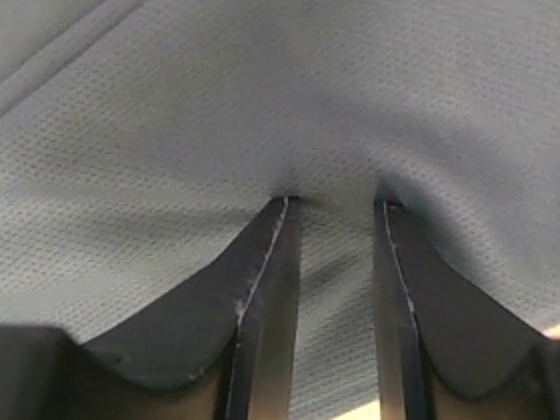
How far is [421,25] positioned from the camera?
13.8 cm

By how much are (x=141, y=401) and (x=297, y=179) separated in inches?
4.27

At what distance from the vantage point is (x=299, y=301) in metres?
0.166

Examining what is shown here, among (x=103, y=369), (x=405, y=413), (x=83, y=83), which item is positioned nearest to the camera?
(x=103, y=369)

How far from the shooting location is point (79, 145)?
0.158m

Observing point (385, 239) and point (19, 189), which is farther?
point (19, 189)

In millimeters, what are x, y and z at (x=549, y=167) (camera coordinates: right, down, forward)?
(51, -8, 145)

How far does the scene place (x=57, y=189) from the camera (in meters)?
0.163

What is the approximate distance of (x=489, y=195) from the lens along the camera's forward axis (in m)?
0.150

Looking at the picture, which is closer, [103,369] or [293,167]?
[103,369]

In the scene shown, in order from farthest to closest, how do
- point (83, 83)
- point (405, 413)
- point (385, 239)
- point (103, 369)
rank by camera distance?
1. point (83, 83)
2. point (385, 239)
3. point (405, 413)
4. point (103, 369)

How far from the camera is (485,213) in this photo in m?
0.152

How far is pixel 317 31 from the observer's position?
0.141m

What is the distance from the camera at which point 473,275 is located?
0.517ft

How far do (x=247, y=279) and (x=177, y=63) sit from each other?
57mm

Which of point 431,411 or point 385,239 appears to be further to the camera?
point 385,239

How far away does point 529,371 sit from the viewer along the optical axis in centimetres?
4.2

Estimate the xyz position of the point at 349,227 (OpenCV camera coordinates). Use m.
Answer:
(0.014, 0.003, 0.157)

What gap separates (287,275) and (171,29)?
0.051 meters

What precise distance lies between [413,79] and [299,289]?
0.162ft

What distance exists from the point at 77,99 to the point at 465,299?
9.0 cm

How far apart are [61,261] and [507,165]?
94 mm

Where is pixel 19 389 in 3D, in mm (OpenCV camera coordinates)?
(-12, 8, 38)
